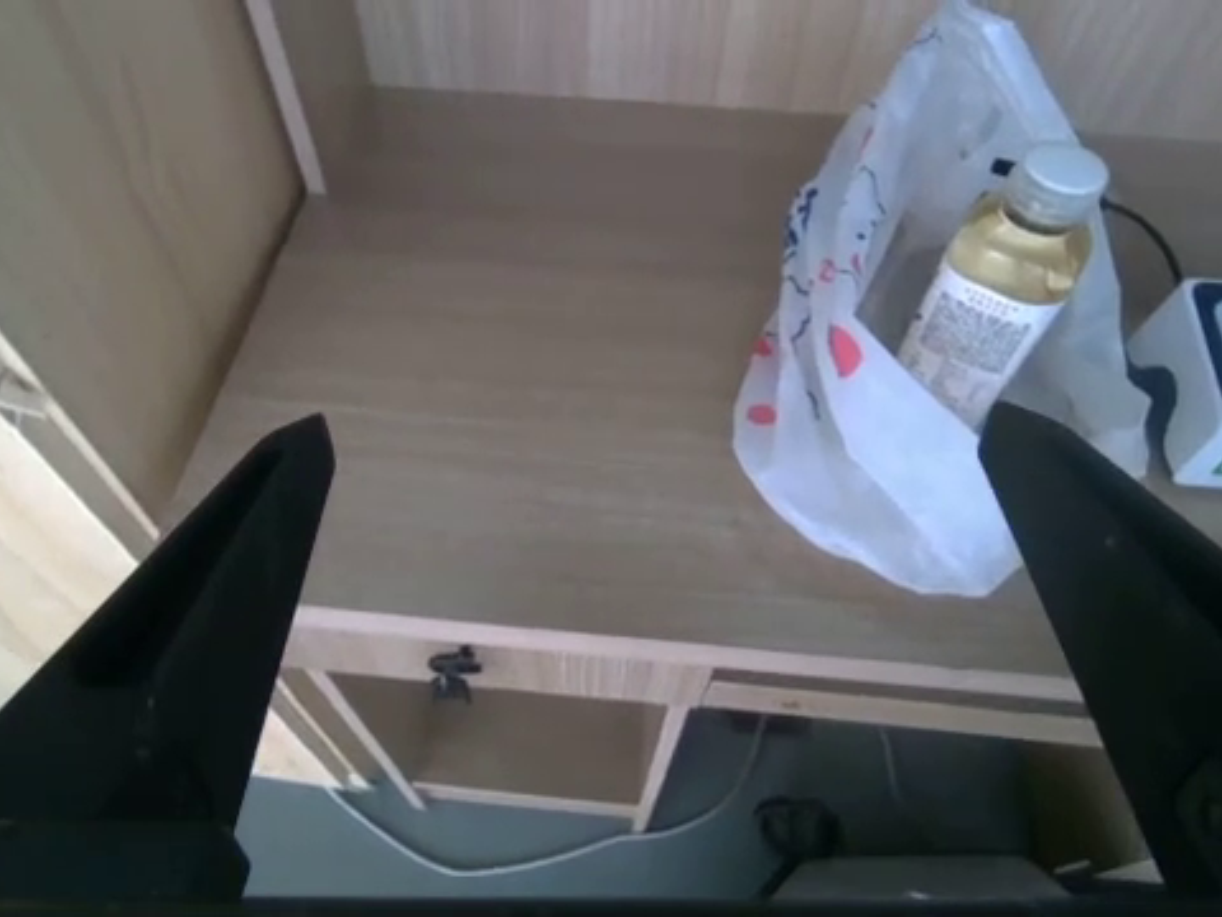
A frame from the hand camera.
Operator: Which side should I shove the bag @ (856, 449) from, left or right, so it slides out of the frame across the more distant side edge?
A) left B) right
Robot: B
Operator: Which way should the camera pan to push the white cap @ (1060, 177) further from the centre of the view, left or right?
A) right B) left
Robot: B
